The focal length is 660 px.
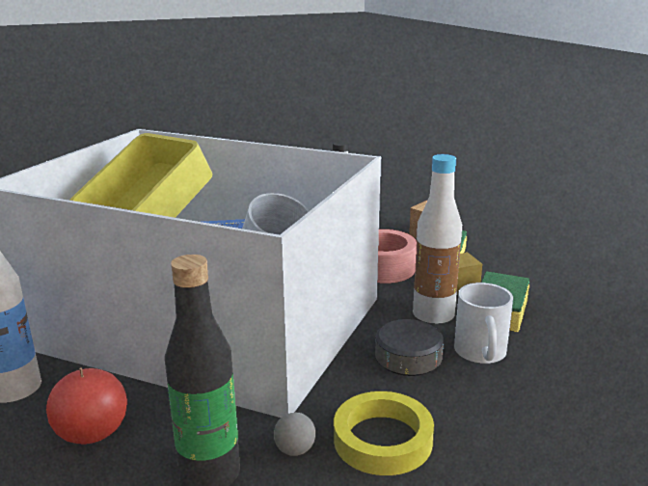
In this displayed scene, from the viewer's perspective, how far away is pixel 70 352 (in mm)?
837

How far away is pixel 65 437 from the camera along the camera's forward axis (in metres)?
0.677

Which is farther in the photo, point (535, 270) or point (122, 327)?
point (535, 270)

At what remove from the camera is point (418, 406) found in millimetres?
713

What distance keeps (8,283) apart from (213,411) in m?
0.295

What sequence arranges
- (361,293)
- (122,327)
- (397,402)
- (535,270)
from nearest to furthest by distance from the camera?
(397,402), (122,327), (361,293), (535,270)

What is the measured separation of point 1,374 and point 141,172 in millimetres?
339

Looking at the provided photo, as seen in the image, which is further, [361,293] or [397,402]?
[361,293]

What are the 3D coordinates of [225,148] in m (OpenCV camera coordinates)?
(-0.147, -0.140, 0.986)

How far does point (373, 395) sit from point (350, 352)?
5.05 inches

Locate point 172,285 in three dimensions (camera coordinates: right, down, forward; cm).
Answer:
(-16.6, 4.7, 72.7)

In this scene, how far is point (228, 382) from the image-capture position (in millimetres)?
606

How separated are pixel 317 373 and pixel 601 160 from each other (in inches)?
45.40

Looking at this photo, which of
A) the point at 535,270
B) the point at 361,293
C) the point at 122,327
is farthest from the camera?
the point at 535,270

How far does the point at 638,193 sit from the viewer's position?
4.624 ft

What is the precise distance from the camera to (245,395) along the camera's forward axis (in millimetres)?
746

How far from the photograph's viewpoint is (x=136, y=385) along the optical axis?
796 millimetres

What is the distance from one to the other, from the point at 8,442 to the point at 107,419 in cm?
12.0

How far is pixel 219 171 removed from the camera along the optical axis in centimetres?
100.6

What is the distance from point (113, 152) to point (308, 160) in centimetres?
29.6

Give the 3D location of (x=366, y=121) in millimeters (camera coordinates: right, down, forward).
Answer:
(132, -376, 2029)

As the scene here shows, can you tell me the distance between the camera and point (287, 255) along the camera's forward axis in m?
0.664
